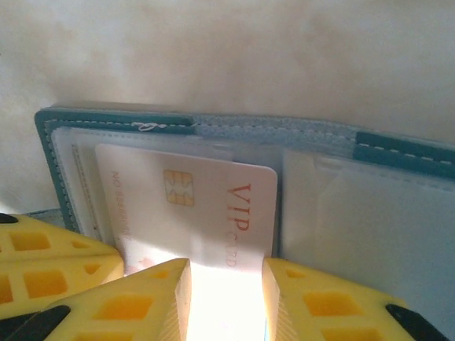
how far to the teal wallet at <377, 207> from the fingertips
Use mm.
About 47 mm straight-line.
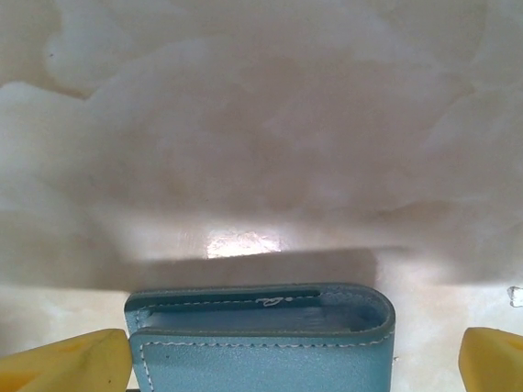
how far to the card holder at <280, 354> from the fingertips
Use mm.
About 5 mm straight-line.
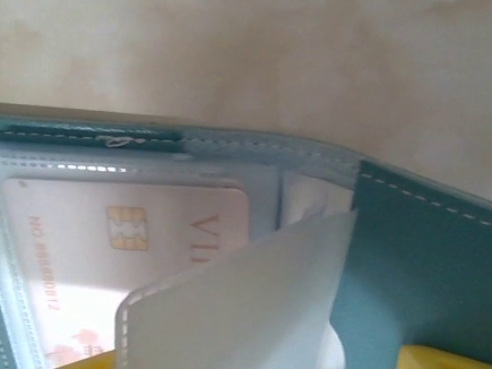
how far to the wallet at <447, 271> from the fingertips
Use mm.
About 41 mm straight-line.
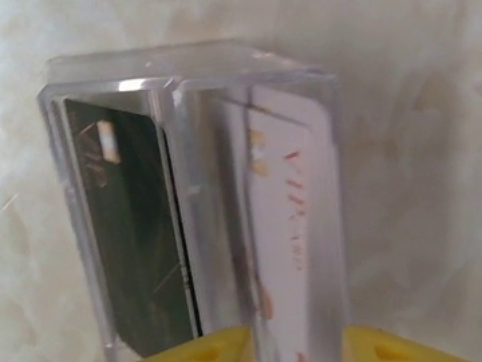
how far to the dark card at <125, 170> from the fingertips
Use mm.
About 69 mm straight-line.
